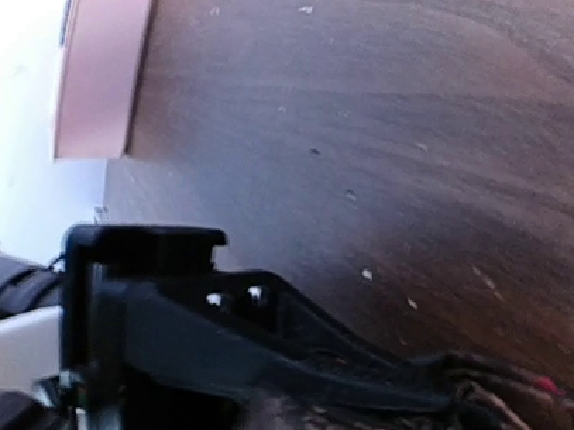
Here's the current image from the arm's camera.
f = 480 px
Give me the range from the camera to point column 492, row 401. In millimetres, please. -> ~99 millimetres
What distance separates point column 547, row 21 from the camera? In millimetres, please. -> ~97 millimetres
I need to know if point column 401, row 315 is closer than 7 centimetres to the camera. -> No
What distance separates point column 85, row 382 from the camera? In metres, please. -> ~0.113 metres
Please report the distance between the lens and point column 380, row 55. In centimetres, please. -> ~15.2 centimetres
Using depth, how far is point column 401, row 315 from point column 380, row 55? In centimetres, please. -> ~8.5 centimetres
